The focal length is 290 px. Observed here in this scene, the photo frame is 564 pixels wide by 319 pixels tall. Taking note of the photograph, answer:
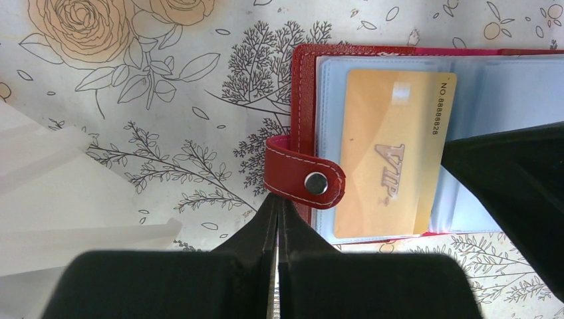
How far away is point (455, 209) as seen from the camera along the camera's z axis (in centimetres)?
15.7

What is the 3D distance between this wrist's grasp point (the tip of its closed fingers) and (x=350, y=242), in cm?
4.7

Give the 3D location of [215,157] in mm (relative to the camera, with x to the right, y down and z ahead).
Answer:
(-33, -3, 140)

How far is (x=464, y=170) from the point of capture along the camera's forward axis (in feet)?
0.44

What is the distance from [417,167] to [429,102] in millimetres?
32

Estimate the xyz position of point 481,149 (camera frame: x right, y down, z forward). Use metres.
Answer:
(0.086, -0.006, 0.123)

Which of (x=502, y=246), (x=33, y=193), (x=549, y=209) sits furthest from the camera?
(x=502, y=246)

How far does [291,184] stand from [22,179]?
4.64 inches

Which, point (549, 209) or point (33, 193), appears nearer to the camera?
point (549, 209)

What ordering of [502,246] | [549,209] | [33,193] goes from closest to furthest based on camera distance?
[549,209], [33,193], [502,246]

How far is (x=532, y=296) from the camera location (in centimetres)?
20.2

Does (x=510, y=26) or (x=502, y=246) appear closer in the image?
(x=510, y=26)

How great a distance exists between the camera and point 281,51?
12.9cm

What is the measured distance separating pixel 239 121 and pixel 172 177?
43 mm

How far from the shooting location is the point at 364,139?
13.5 cm

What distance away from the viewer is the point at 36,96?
121mm

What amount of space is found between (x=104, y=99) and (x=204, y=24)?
5.5 cm

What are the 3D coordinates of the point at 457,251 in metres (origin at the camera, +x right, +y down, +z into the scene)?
(0.110, 0.056, 0.180)

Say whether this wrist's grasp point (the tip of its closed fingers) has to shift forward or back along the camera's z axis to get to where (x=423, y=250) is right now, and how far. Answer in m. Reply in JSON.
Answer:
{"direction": "forward", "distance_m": 0.026}

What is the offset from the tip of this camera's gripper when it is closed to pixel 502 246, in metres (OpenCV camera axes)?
(0.145, 0.036, 0.035)

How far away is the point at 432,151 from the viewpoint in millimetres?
142

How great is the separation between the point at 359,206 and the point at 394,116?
4.7 centimetres

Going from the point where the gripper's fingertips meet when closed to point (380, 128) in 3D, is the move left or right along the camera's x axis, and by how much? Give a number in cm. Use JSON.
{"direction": "right", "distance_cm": 4.8}

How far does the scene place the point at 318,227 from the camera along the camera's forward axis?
0.15 meters

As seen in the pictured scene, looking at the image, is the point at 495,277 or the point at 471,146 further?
the point at 495,277

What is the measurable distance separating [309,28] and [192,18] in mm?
51

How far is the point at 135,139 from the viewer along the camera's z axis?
13.2 centimetres
